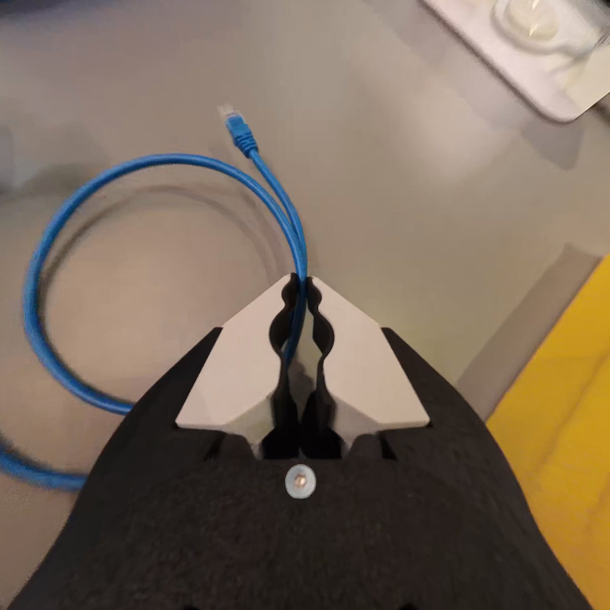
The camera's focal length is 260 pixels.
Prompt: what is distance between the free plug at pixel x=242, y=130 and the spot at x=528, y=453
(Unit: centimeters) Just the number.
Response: 24.6

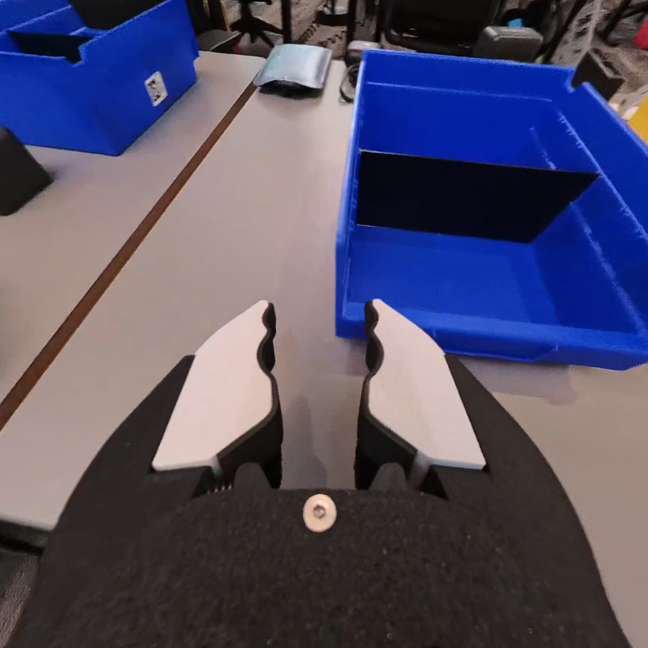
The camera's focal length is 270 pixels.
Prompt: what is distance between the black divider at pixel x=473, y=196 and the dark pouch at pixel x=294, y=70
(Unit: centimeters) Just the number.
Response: 41.7

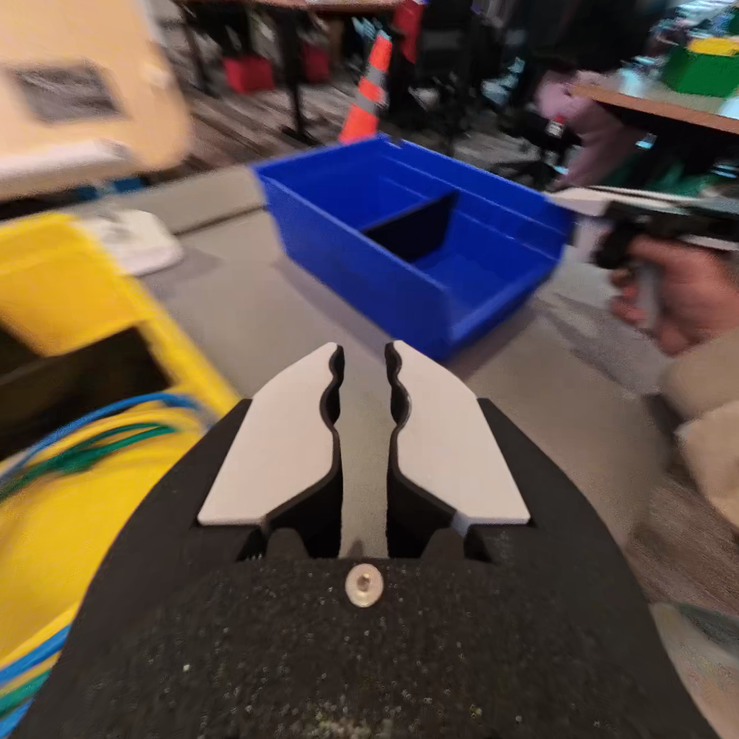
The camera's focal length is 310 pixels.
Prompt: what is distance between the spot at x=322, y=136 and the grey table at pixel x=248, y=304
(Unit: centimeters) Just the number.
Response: 303.4

